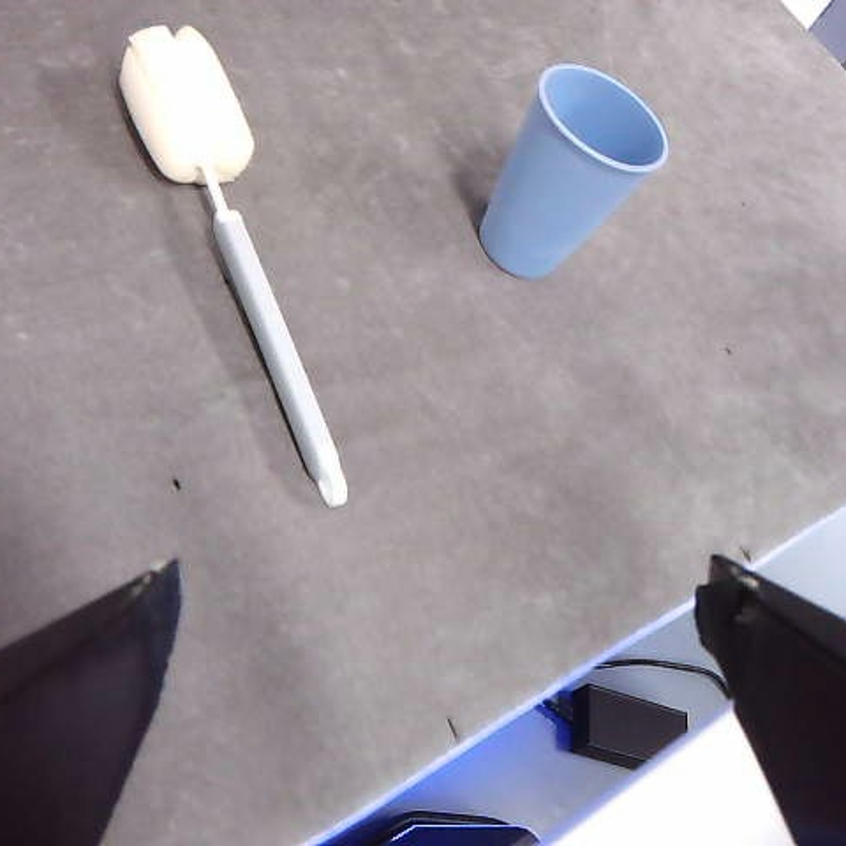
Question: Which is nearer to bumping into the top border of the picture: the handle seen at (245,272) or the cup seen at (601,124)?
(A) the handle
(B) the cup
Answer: B

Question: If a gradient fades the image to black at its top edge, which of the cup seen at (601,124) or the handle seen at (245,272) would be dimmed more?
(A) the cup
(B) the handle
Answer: A

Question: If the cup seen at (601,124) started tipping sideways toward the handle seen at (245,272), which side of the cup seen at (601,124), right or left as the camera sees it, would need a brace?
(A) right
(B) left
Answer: B

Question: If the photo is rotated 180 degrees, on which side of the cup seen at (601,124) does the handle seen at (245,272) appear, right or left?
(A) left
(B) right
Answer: B

